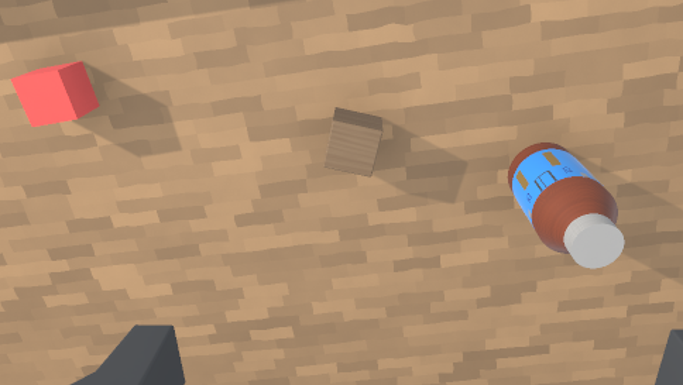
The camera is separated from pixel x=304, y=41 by 37.5 cm.
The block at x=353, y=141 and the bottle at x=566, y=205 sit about 14.3 cm from each other.
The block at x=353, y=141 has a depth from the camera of 36.7 cm.
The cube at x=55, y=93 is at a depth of 36.4 cm.
